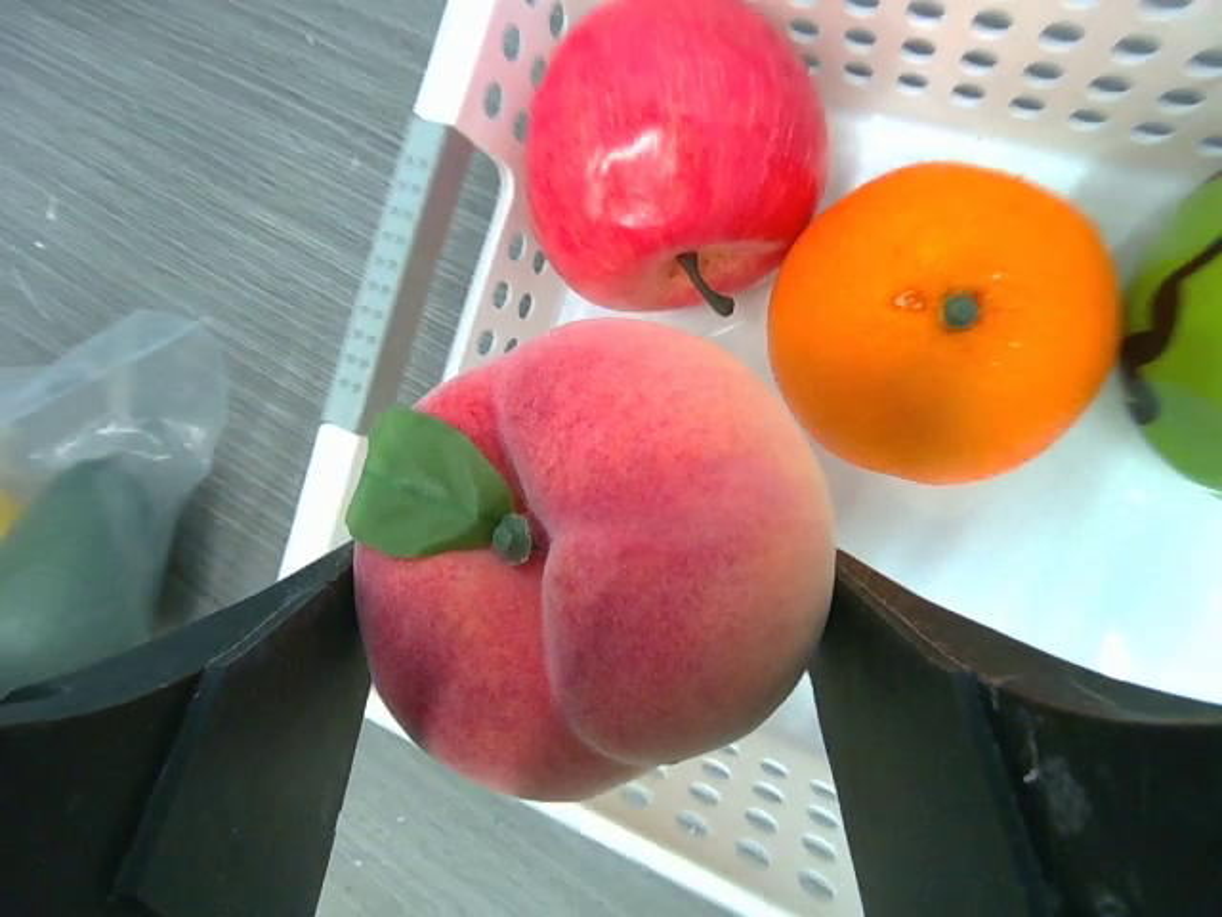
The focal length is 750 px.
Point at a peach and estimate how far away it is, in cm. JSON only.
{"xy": [659, 619], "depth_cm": 9.5}
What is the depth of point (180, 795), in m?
0.077
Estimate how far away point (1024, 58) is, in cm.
17.4
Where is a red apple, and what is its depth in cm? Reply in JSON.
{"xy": [676, 144], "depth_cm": 16.7}
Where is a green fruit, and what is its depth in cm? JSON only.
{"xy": [1173, 300], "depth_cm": 15.4}
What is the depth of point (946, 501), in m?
0.218
